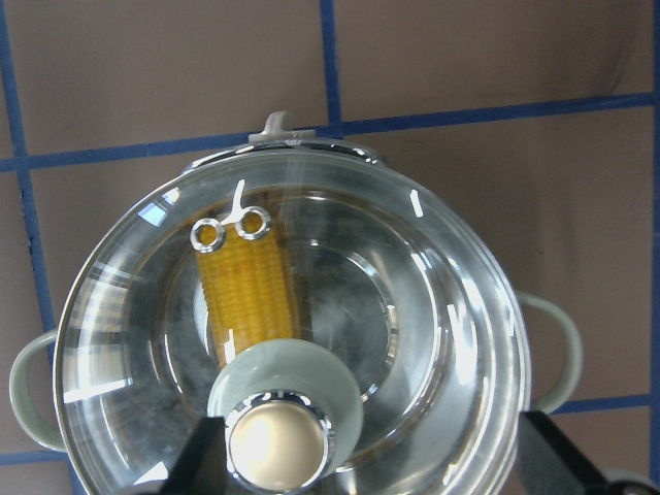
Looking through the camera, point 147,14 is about 334 millimeters away.
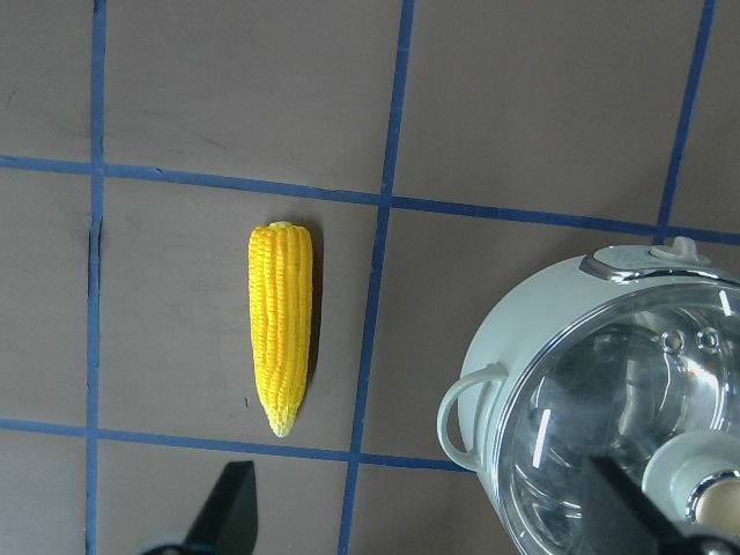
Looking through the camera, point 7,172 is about 443 millimeters away.
